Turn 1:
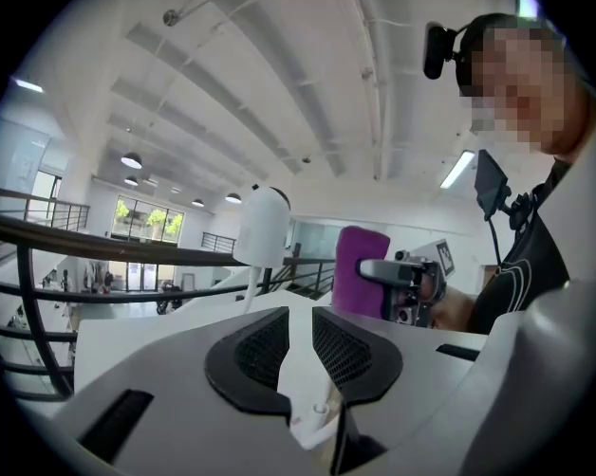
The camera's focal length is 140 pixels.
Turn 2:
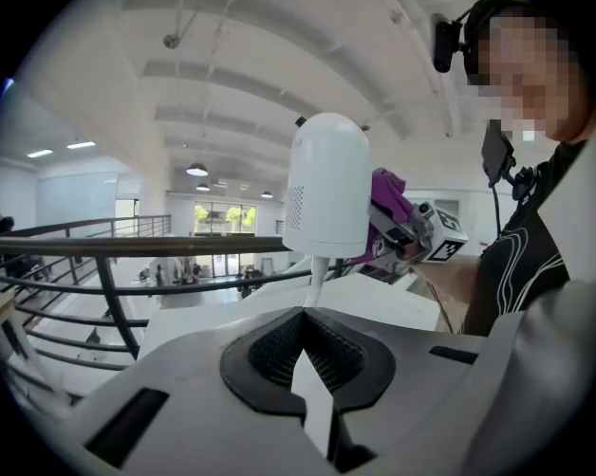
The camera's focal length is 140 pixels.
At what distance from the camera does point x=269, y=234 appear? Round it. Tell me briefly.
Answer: The camera's distance to point x=269, y=234 comes out to 7.7 m.
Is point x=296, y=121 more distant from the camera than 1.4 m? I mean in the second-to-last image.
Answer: yes
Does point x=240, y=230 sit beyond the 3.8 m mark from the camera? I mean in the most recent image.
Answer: yes
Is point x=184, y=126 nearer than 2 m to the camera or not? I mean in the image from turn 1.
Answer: no
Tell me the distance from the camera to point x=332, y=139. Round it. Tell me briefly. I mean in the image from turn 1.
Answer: Point x=332, y=139 has a depth from the camera of 3.0 m.
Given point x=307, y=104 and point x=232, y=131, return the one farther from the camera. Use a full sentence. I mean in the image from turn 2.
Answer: Checking point x=307, y=104 against point x=232, y=131, the farther from the camera turns out to be point x=232, y=131.
